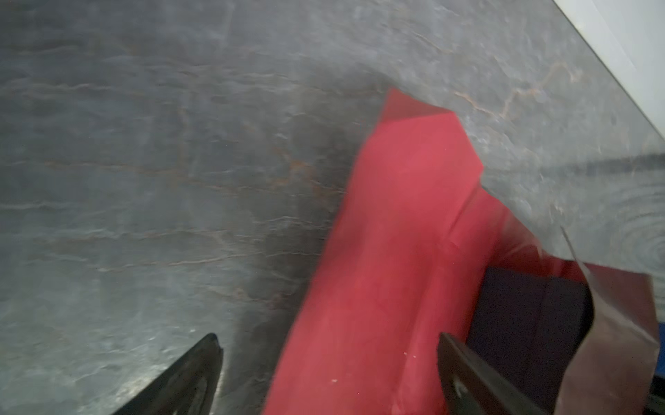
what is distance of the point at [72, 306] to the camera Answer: 0.112 m.
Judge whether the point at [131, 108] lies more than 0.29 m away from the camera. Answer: No.
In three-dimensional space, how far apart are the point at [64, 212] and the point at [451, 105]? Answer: 0.278 m.
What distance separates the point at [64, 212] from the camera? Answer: 0.111 m.
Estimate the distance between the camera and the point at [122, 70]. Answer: 0.118 m.
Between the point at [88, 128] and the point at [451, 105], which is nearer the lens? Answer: The point at [88, 128].
